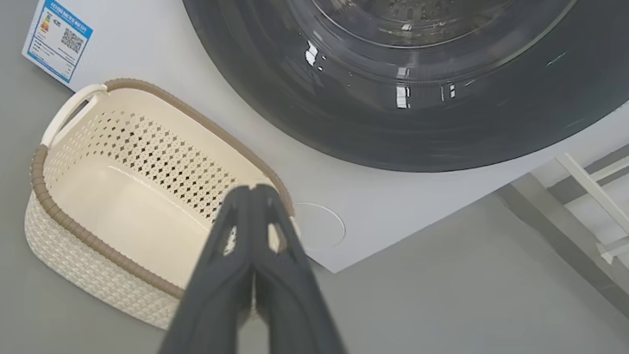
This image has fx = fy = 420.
Give your best guess for how wide the blue label sticker is.
A: 0.233 metres
B: 0.038 metres
C: 0.127 metres
D: 0.070 metres
Answer:
D
Calculate the distance from the blue label sticker @ 59,39 to the basket @ 136,168.
A: 0.394 metres
B: 0.053 metres
C: 0.103 metres
D: 0.202 metres
Answer:
D
How far from the camera would you say the basket is?
A: 0.598 metres
B: 0.973 metres
Answer:
A
